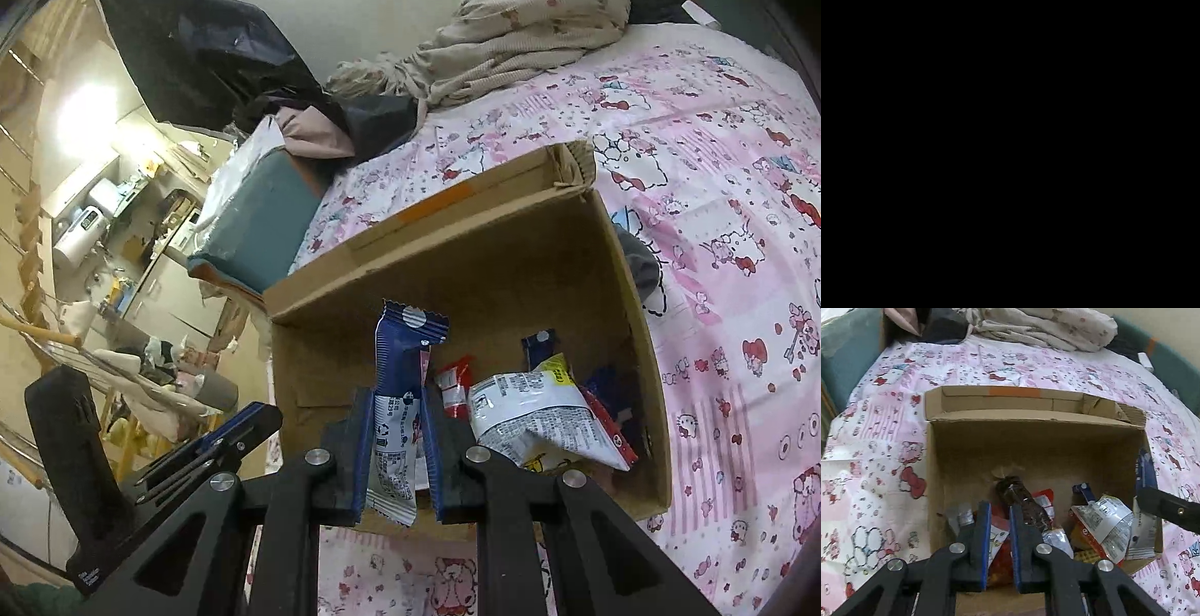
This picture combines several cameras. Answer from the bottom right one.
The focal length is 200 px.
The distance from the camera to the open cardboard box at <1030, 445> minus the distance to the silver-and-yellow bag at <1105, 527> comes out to 6.7 cm.
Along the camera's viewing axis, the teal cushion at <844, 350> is 29.5 cm out.
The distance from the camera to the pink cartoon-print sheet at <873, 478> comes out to 28.5 cm.
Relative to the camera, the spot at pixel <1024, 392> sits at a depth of 36.8 cm.
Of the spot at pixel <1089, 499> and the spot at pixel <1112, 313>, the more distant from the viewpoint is the spot at pixel <1112, 313>.
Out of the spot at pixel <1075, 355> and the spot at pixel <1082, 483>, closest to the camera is the spot at pixel <1082, 483>.
